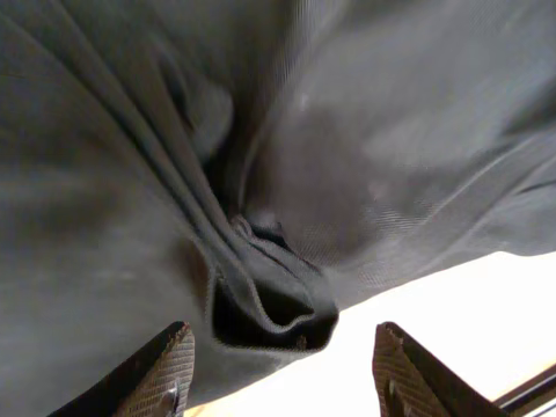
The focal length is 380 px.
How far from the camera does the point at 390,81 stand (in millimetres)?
125

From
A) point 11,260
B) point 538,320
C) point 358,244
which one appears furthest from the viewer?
point 538,320

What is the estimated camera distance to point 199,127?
0.446 feet

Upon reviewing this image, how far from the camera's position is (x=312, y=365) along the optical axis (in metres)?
0.23

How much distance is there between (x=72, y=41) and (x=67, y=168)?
43 mm

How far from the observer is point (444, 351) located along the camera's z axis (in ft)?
0.82

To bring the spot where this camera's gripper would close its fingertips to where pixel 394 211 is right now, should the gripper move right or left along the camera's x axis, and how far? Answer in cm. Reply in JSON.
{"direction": "right", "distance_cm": 3.8}

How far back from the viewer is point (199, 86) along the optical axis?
0.13 meters

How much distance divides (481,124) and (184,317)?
0.15 meters

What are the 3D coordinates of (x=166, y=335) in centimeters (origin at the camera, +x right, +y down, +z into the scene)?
(-2.4, 2.8, 8.2)

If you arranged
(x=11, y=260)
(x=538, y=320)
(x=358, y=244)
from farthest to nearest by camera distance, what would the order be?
(x=538, y=320) > (x=11, y=260) > (x=358, y=244)

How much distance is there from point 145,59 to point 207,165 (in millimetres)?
41

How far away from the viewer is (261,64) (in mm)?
126

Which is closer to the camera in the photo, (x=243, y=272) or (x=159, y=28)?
(x=159, y=28)

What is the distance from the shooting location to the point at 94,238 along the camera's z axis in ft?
0.48

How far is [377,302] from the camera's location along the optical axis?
0.22m

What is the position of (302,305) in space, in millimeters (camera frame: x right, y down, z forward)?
(11, 44, 171)

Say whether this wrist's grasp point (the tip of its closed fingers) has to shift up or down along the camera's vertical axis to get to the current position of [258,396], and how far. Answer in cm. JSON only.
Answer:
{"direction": "down", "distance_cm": 8.3}

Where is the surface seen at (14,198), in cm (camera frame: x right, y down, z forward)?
(-9.4, -0.4, 13.5)

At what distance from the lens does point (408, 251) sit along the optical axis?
13.1 centimetres

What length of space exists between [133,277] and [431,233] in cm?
11.9

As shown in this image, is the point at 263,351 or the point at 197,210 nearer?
the point at 197,210

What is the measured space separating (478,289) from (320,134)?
0.17 meters

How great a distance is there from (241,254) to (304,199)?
0.04 m

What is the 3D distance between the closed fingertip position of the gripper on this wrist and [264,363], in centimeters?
10.4

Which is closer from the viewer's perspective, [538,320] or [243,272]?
[243,272]

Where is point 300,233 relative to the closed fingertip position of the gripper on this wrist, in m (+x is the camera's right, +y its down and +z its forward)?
(0.007, -0.026, 0.030)
